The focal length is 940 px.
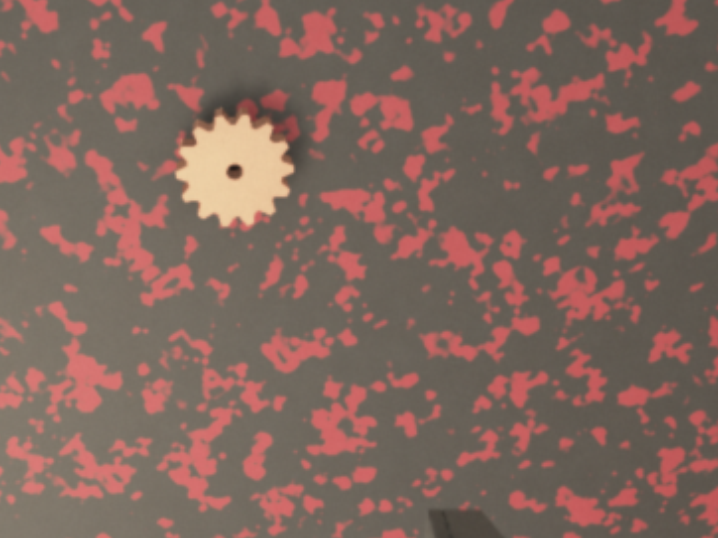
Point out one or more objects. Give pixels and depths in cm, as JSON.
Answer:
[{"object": "gear", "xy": [227, 151], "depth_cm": 34.4}]

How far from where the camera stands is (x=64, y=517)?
41.0 centimetres

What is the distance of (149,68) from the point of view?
0.339 metres

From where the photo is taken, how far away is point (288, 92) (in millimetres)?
351

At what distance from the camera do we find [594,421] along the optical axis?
430 millimetres
